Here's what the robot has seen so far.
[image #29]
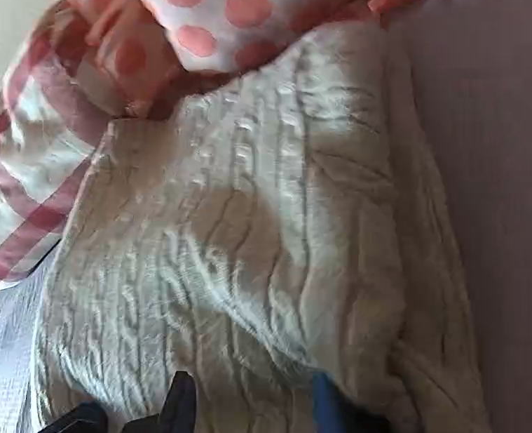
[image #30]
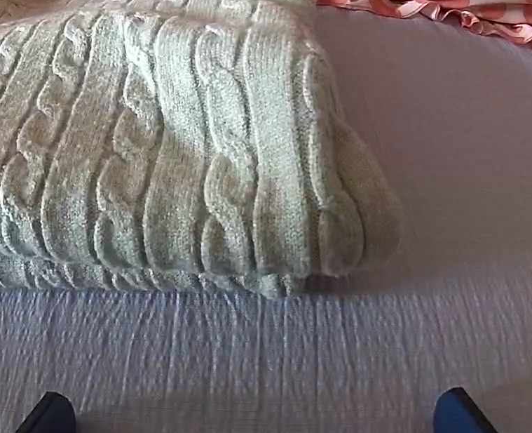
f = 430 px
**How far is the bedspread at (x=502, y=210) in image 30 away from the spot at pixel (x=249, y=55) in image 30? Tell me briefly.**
About 11.5 cm, straight-line.

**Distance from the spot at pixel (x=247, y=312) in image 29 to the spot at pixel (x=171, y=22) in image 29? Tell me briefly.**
Approximately 21.1 cm.

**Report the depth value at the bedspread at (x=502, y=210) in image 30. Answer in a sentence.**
It's 15.5 cm away.

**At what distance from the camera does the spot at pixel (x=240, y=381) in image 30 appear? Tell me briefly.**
10.9 cm.

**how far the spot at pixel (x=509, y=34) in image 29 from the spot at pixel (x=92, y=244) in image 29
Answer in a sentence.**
The distance is about 24.3 cm.

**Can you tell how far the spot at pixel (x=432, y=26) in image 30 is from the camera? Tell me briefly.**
Roughly 28.3 cm.

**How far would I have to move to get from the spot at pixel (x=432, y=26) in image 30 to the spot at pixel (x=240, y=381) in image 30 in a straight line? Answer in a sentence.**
It comes to 28.6 cm.

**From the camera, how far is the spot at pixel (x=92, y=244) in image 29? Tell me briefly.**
Roughly 22.6 cm.

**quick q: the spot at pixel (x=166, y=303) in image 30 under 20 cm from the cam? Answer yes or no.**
Yes

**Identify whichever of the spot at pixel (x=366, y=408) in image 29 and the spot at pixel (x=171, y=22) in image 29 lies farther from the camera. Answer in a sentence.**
It would be the spot at pixel (x=171, y=22) in image 29.

